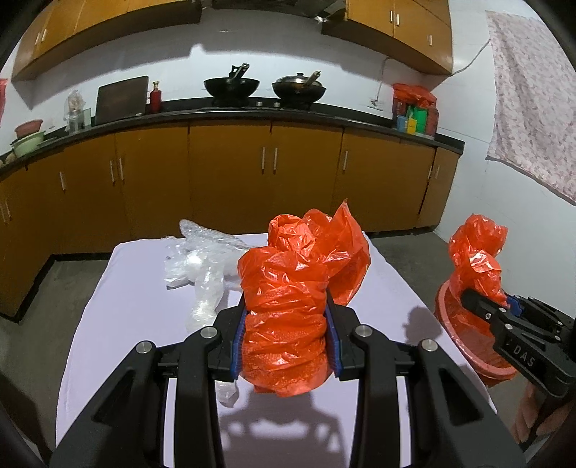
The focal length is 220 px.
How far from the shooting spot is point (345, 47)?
121.7cm

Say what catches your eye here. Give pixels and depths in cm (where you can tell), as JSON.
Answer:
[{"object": "lilac-covered table", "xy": [126, 306], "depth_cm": 26.5}, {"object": "crumpled orange plastic bag", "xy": [284, 324], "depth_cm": 8.3}, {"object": "bin", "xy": [454, 335], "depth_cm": 26.2}, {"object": "patterned cloth", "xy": [533, 108]}]

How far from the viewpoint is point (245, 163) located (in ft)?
3.286

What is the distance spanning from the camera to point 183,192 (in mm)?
977

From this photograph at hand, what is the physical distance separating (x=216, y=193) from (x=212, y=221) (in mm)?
159

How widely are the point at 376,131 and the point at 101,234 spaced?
165.2 cm

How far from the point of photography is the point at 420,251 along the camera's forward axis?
4.644 ft

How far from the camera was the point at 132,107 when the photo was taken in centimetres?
101.8

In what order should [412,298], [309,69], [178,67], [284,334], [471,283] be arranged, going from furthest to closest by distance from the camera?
1. [309,69]
2. [178,67]
3. [412,298]
4. [471,283]
5. [284,334]

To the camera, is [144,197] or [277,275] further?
[144,197]

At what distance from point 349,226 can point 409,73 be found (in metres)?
2.241

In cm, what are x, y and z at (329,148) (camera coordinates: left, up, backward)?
(-21.8, 43.8, -107.0)

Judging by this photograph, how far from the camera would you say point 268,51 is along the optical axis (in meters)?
1.136

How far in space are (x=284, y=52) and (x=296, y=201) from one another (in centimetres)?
109.6

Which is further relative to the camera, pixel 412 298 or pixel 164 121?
pixel 164 121

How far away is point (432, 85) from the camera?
1.376 metres

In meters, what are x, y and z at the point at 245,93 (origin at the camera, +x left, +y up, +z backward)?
(0.231, 0.765, -1.021)

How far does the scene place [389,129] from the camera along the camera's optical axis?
3.555 ft
